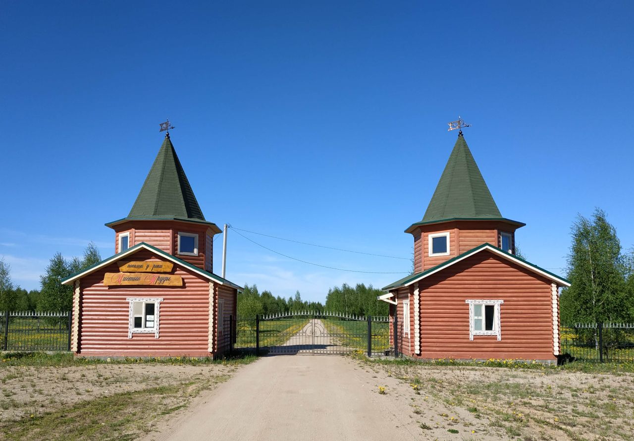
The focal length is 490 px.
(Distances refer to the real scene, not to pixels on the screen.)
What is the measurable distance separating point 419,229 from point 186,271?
12110 millimetres

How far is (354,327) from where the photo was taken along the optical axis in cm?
5984

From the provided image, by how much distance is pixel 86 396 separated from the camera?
1365cm

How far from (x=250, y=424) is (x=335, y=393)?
171 inches

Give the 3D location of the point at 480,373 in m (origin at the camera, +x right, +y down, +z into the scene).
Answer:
(6.19, 5.81, 18.62)

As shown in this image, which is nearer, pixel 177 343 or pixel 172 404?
pixel 172 404

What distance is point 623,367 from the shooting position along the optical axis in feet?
69.9

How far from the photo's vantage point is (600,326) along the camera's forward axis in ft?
74.8

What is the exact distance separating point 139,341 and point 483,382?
1471 cm

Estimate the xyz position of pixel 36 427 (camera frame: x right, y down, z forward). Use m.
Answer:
(-5.87, 4.32, 10.27)

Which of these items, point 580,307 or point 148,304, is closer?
point 148,304

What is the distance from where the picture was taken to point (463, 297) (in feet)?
71.3

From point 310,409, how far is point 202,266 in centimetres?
1479

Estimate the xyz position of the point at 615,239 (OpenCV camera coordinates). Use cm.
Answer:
(2212, 137, 3634)

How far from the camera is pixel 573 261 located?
35406 mm

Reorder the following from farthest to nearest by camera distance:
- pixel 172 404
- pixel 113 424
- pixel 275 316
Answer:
pixel 275 316
pixel 172 404
pixel 113 424

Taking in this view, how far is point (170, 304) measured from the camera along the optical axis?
876 inches

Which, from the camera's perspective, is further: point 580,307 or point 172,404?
point 580,307

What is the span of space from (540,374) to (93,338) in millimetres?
18951

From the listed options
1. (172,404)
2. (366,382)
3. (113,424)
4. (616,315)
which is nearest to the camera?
(113,424)

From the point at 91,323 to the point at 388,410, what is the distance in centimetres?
1579

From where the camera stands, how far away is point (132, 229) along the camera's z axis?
2478 cm

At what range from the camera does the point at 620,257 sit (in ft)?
117
